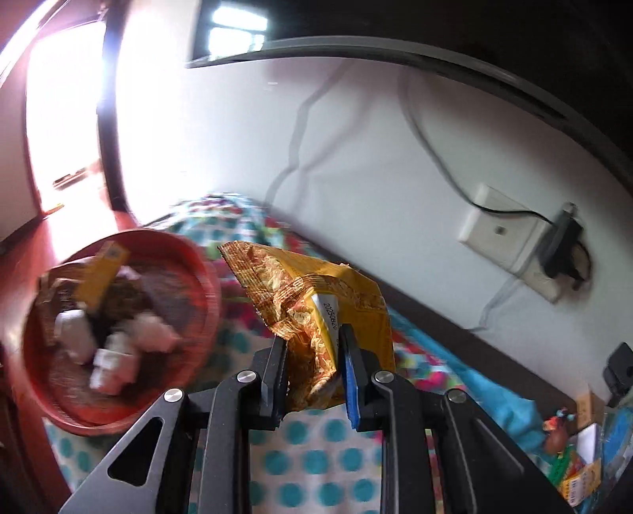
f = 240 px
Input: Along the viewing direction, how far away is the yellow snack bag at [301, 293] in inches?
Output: About 4.3 inches
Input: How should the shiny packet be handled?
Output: Hold it gently so that it doesn't burst or crush what's inside.
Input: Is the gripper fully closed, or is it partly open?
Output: Partly open, around a packet
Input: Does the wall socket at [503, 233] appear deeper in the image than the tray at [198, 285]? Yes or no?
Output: No
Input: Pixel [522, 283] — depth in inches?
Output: About 11.0 inches
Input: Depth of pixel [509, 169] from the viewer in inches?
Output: About 9.1 inches
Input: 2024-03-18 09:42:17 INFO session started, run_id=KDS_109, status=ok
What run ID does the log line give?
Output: KDS_109
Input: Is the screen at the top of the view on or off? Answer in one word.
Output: Off
